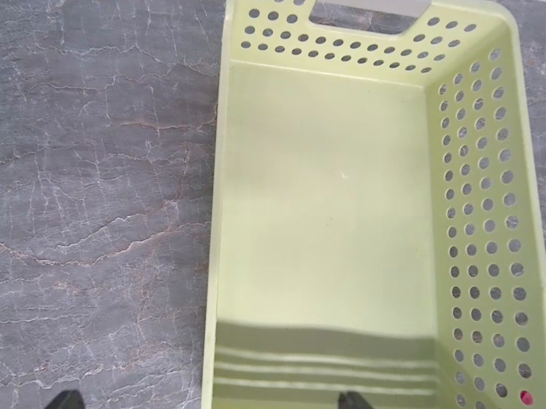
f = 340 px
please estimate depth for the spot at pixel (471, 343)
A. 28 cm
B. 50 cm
A
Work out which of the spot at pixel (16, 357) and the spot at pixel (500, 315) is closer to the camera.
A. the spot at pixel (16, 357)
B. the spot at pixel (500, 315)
A
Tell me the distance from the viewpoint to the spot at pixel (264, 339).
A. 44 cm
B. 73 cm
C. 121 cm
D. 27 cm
D
